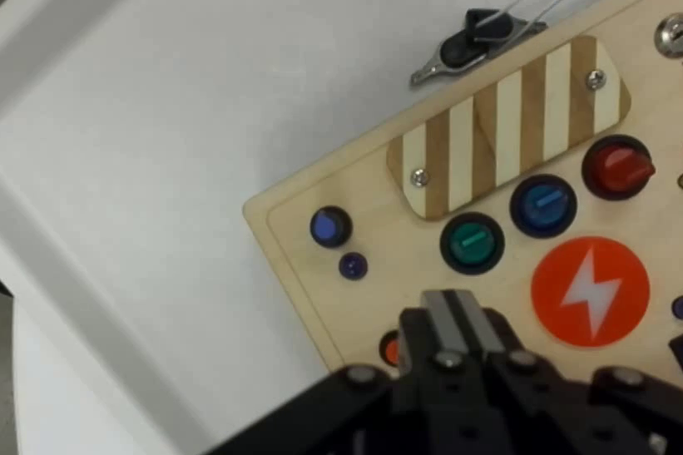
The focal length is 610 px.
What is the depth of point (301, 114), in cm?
25.9
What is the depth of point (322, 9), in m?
0.254
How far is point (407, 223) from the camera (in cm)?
22.4
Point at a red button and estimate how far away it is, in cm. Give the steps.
Pixel: (622, 167)
Edge pixels: (601, 150), (640, 188)
Size in pixels = sqrt((640 - 601)^2 + (188 - 150)^2) = 54 px
Physical size ≈ 1.8 cm
Distance from the camera = focal length * physical size / size in pixels = 610 * 1.8 / 54 = 20.3 cm
